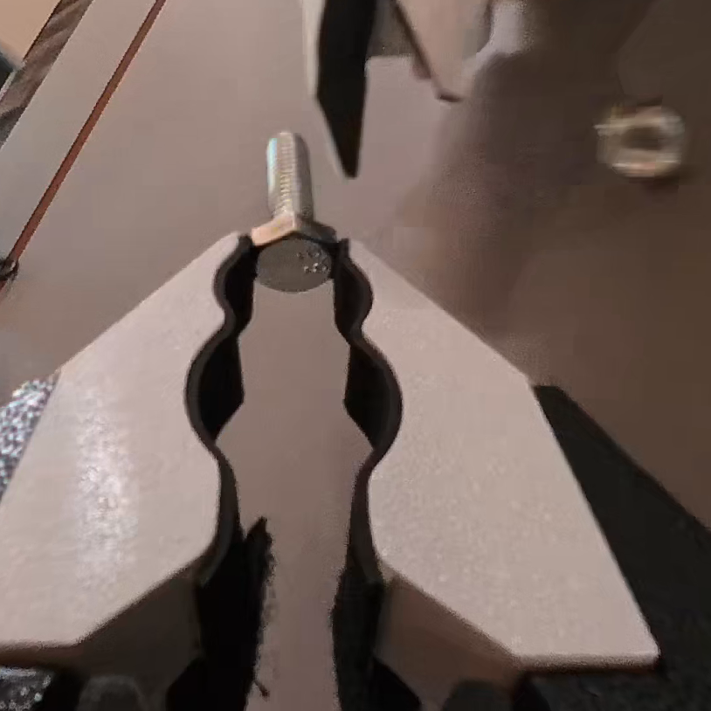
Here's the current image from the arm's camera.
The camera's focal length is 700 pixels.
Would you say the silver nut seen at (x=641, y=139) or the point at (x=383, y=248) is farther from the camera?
the point at (x=383, y=248)

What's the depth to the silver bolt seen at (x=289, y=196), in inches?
5.7 in

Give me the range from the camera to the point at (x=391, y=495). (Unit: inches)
3.2 in

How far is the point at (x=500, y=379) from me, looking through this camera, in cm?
9.9 cm

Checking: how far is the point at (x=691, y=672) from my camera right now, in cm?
6.7 cm

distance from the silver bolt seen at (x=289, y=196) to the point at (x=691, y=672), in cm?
10.9 cm

